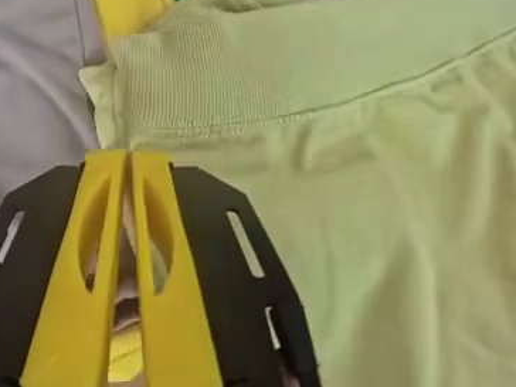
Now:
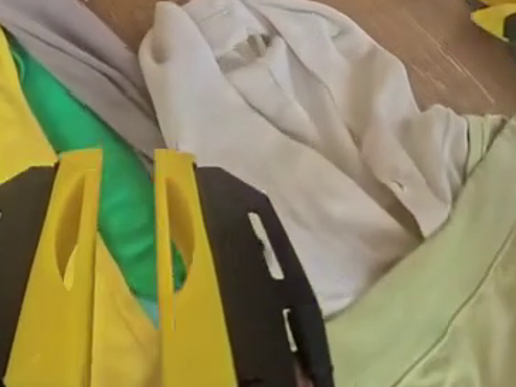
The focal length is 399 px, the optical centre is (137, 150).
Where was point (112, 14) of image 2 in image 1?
out of view
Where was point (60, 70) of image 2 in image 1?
out of view
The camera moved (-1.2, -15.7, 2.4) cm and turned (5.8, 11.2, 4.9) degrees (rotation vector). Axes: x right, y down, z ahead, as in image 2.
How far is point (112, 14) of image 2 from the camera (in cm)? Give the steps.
Same point in image 1: out of view, so can't triangulate
Depth ≈ 48.6 cm
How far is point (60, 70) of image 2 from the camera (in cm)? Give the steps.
Same point in image 1: out of view, so can't triangulate
Depth ≈ 36.5 cm
